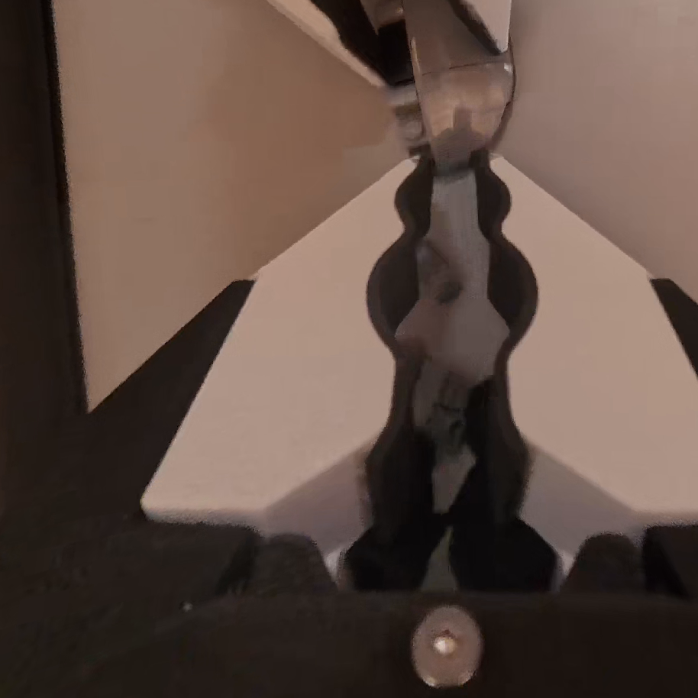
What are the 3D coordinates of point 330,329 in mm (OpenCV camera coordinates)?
(-2, -4, 88)

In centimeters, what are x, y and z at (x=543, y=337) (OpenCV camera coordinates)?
(2.7, -0.2, 8.2)

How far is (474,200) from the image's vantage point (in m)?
0.157

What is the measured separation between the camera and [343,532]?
3.08 inches

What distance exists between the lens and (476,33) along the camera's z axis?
13.5 cm

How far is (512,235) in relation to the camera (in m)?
0.100

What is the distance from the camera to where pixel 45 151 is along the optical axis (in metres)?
0.218

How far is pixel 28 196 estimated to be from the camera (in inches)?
8.54

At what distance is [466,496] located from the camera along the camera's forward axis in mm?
166

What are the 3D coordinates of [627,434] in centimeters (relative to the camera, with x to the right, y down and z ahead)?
(3.3, 1.0, 7.0)

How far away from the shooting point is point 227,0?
0.613 ft

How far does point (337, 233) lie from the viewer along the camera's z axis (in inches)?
4.11
